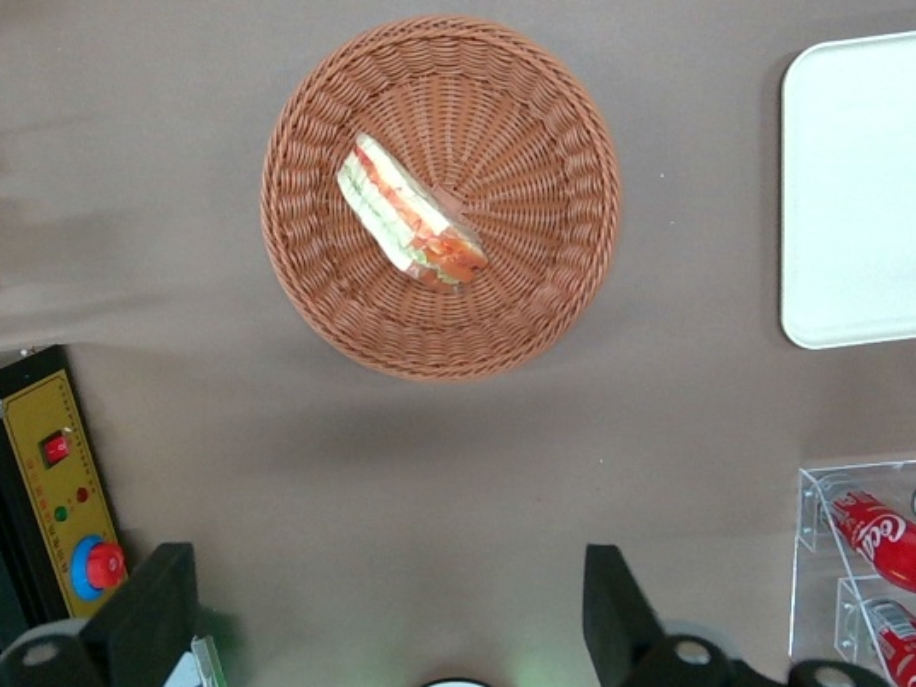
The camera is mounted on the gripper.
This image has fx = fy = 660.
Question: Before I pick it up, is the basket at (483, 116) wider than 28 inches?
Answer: no

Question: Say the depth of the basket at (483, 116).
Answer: approx. 56 centimeters

